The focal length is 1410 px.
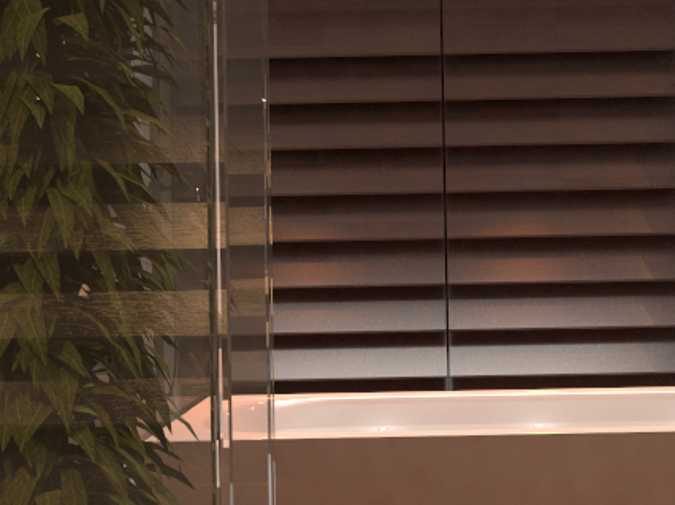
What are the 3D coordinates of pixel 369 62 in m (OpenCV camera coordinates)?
(0.14, -0.79, 5.84)

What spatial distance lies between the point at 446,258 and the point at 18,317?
446 centimetres

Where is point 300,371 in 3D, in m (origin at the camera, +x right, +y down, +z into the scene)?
(-0.15, 0.48, 5.80)

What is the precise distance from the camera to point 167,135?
1.50 meters

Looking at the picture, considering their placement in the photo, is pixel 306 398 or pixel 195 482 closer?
pixel 195 482

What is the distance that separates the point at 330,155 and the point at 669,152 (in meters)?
1.41

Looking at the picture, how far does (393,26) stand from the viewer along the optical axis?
19.0 feet

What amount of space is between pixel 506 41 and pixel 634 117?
0.62 meters

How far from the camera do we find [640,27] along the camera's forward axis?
570 centimetres

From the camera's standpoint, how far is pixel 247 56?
1.66 m

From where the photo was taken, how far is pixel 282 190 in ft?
19.0

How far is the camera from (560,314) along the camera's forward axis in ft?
18.8

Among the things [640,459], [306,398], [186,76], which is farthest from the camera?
[306,398]

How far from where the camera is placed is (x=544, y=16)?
5.76 m

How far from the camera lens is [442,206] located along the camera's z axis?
580cm

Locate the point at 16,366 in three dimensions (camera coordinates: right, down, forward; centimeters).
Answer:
(-34, 12, 152)

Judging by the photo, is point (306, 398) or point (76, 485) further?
point (306, 398)

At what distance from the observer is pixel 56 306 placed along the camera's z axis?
4.97ft

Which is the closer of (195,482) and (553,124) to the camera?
(195,482)

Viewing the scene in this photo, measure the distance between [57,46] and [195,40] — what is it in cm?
15

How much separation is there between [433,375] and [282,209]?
926mm

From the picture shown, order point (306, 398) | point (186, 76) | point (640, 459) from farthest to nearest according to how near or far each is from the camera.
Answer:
1. point (306, 398)
2. point (640, 459)
3. point (186, 76)

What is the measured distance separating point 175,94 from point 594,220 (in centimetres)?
438
